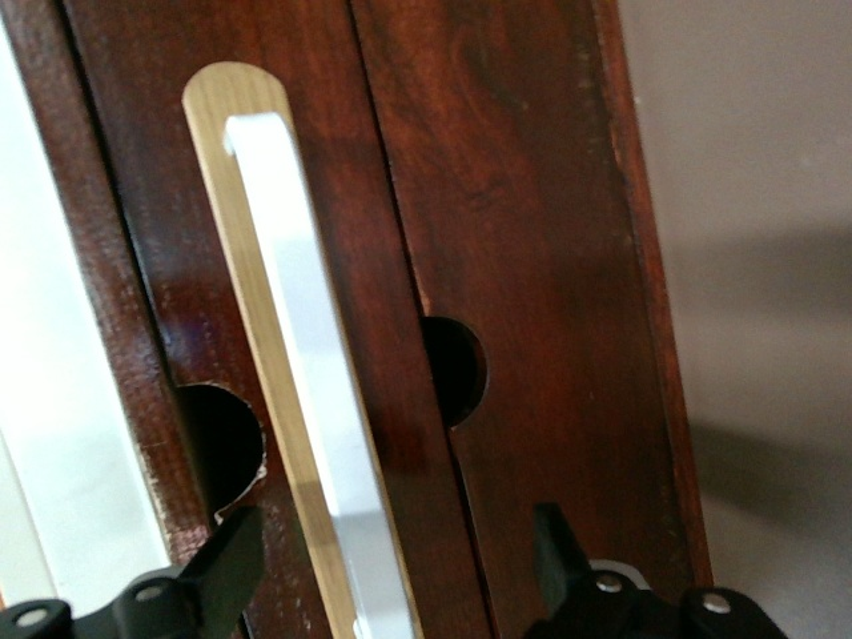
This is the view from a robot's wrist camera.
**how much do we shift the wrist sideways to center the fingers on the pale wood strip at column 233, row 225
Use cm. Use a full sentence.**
The sideways correction needed to align the end effector with the pale wood strip at column 233, row 225 is 4.6 centimetres to the left.

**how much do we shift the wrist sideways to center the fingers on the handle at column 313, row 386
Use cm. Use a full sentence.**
The sideways correction needed to align the end effector with the handle at column 313, row 386 is 1.9 centimetres to the left.

